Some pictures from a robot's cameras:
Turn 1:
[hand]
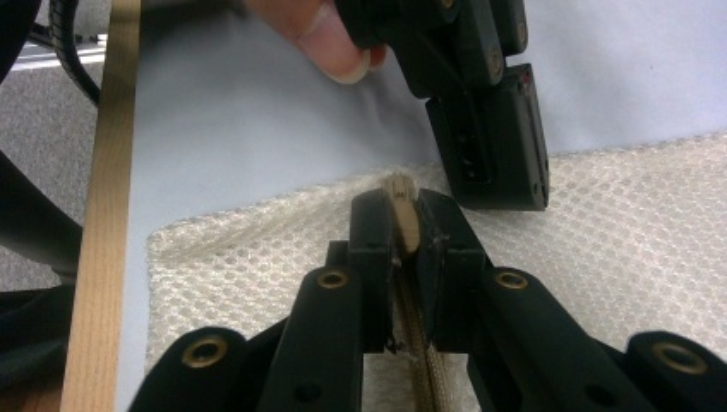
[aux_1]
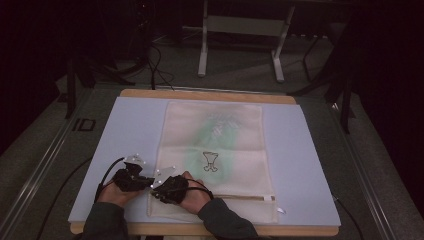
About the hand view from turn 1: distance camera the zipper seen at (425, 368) Around 86 mm.
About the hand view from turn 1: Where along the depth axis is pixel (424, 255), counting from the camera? Approximately 83 mm.
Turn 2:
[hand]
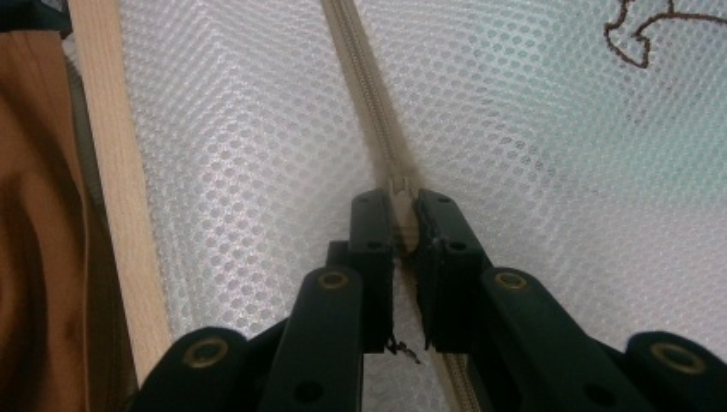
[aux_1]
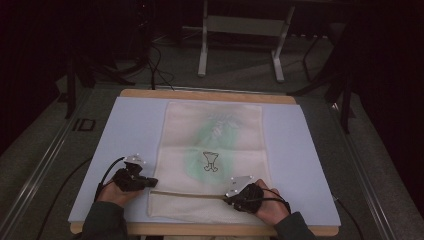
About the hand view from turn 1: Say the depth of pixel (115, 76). Maybe 164 mm.
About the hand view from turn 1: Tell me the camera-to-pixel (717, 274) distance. Its depth is about 108 mm.
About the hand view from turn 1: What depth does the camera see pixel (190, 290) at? Looks like 106 mm.
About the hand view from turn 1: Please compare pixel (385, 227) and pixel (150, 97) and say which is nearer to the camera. Pixel (385, 227) is closer to the camera.
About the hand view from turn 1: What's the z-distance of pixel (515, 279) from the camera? Somewhere near 70 mm.
